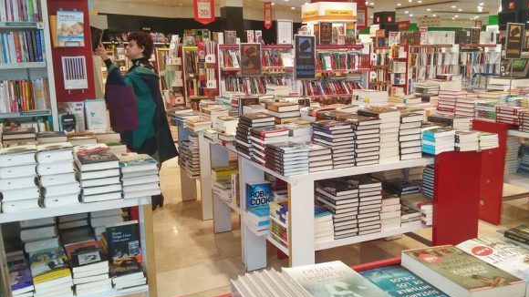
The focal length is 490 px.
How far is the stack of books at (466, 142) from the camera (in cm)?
325.4
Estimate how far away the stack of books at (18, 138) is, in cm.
309.2
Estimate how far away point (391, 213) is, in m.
3.275
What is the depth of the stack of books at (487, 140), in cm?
333.0
